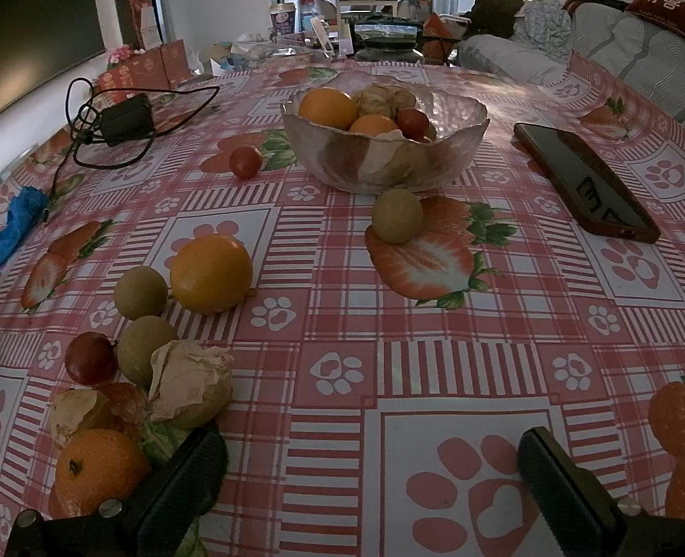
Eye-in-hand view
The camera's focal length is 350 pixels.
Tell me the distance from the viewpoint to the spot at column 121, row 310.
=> 5.3 in.
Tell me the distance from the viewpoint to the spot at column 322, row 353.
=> 5.1 in.
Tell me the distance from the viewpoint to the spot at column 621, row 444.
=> 3.6 in.
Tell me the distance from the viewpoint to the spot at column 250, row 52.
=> 29.1 in.
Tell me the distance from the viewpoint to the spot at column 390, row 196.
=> 6.3 in.
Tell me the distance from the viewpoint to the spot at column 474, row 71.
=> 17.3 in.
